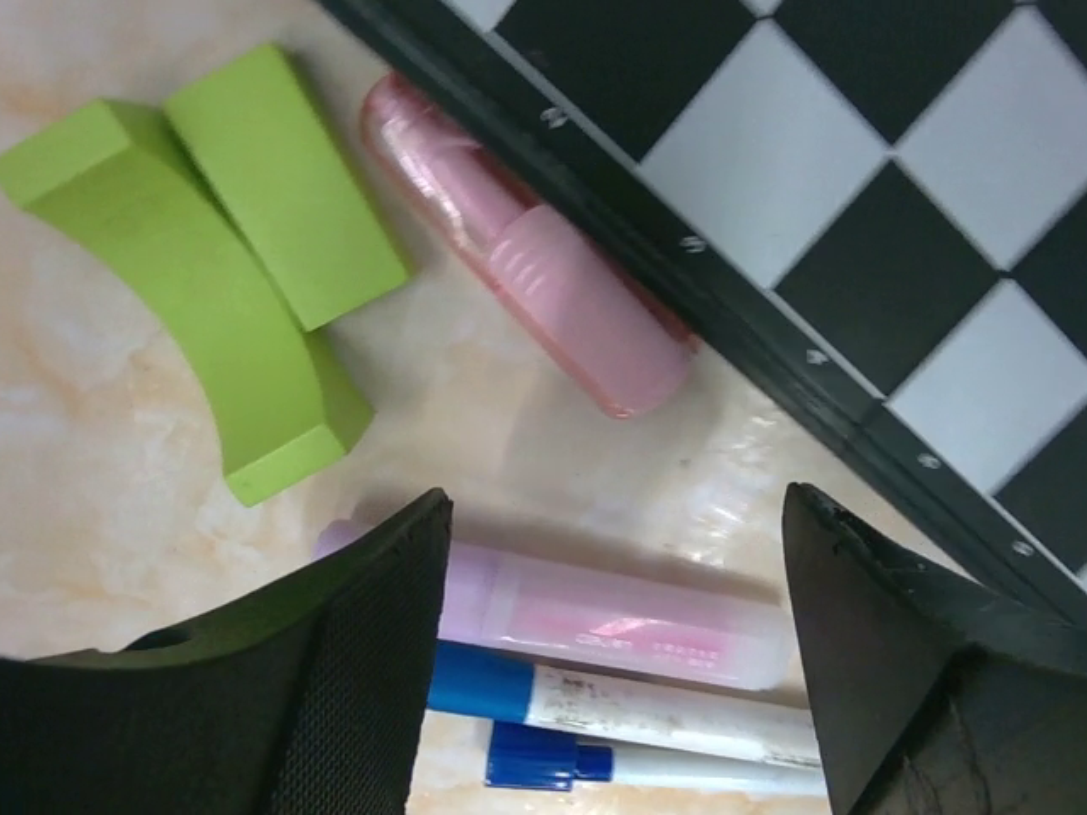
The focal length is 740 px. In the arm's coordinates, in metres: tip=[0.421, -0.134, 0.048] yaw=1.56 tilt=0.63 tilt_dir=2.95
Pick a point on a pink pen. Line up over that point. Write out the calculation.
Pink pen: pixel (563, 289)
Spot straight below the gripper: (605, 455)
Offset right in the image ≈ -0.010 m
Offset up in the image ≈ 0.042 m
Image right, in the arm's axes = (cos(yaw), sin(yaw)) = (cos(1.56), sin(1.56)) = (0.011, 1.000)
Image up, in the arm's axes = (-sin(yaw), cos(yaw)) = (-1.000, 0.011)
Move = offset right × image right + offset up × image up = -0.010 × (0.011, 1.000) + 0.042 × (-1.000, 0.011) = (-0.042, -0.010) m
Goal = tip + move = (0.421, -0.134) + (-0.042, -0.010) = (0.379, -0.144) m
Length of the move = √((-0.042)² + (-0.010)²) = 0.043 m
Lined up before the move (within 0.02 m)? 0.043 ≥ 0.02, so no
